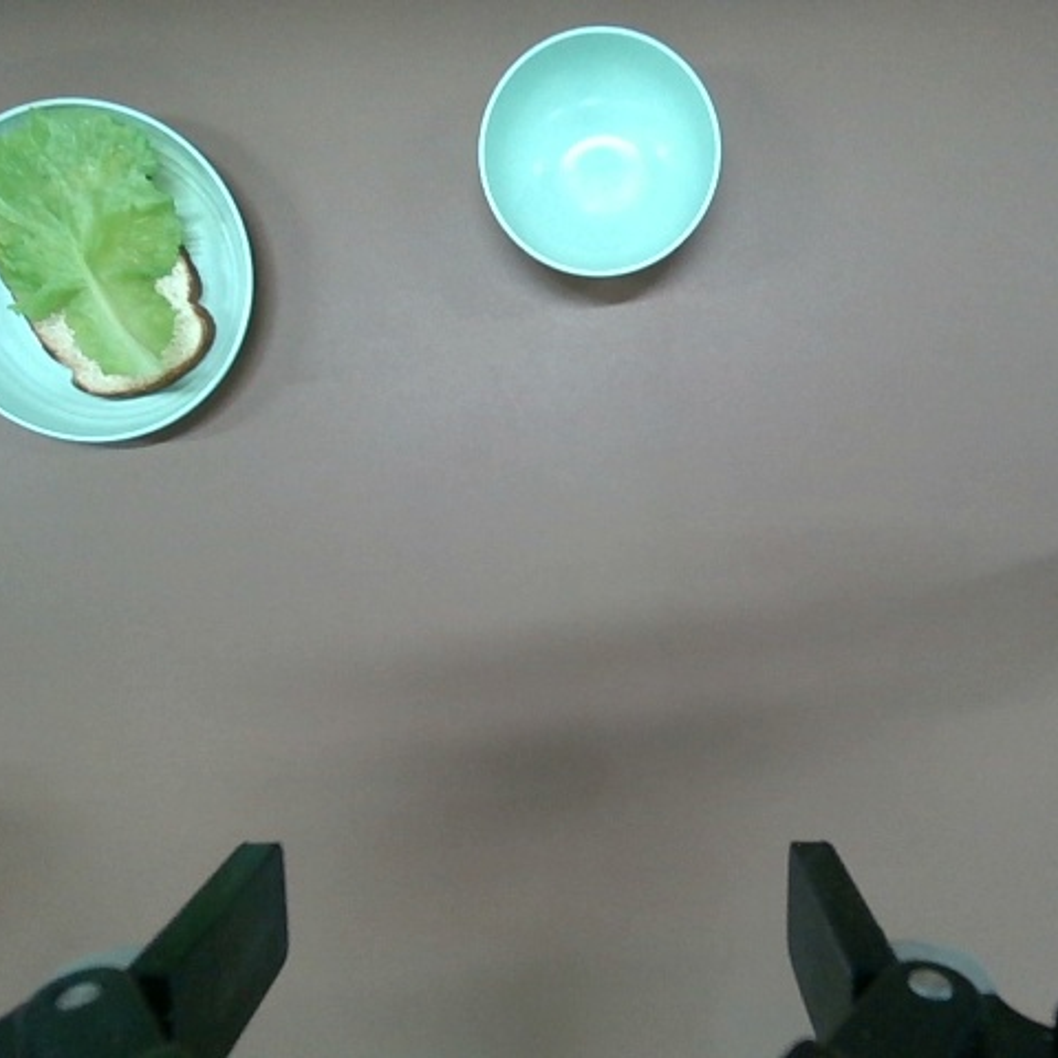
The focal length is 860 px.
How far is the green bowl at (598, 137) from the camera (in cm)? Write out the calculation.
Actual size ~ 13.4 cm
Edge pixels: (479, 152), (719, 152)
Apparent size = 719 - 479 = 240 px
Depth = focal length * actual size / apparent size = 860 * 13.4 / 240 = 48.0 cm
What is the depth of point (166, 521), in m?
0.541
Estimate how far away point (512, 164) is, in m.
0.494
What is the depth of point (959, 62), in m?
0.514
